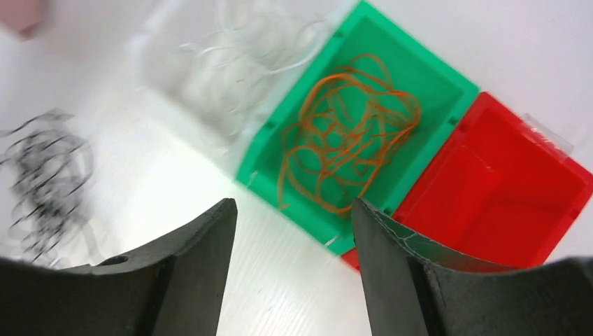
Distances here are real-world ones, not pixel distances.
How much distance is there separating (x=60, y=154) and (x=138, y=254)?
0.986 ft

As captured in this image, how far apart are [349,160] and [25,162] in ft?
1.07

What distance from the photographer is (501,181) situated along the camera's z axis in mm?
308

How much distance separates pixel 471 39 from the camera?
1.048 ft

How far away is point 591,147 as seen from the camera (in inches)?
12.57

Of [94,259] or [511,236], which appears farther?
[94,259]

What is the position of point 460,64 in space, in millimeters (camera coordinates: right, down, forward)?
(176, -111, 318)

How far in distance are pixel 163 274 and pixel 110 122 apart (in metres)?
0.29

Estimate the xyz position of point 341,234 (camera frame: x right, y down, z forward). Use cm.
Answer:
(4.1, 5.7, 26.3)

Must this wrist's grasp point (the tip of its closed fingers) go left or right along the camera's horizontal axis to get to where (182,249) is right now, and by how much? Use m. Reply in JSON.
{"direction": "left", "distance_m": 0.030}

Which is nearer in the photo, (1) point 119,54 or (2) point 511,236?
(2) point 511,236

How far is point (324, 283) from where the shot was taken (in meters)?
0.31

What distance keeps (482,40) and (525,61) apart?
0.170 ft

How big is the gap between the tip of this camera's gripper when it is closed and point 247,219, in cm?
16.9

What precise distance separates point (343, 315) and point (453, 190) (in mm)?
173

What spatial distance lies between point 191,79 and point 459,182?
29.6cm

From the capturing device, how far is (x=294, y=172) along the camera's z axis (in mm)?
305

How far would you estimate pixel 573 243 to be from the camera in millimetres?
316

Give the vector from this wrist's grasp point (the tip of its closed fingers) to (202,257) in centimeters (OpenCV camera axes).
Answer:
(-2.8, 1.1, -5.3)

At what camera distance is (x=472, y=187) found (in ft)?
1.03

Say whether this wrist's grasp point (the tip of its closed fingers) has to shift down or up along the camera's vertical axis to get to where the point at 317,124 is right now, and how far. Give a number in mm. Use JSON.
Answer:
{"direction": "up", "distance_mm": 62}

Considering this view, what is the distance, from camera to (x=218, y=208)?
123 millimetres

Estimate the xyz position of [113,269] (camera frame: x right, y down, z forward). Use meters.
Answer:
(-0.037, 0.021, 0.062)

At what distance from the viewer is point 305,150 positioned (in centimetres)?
30.6
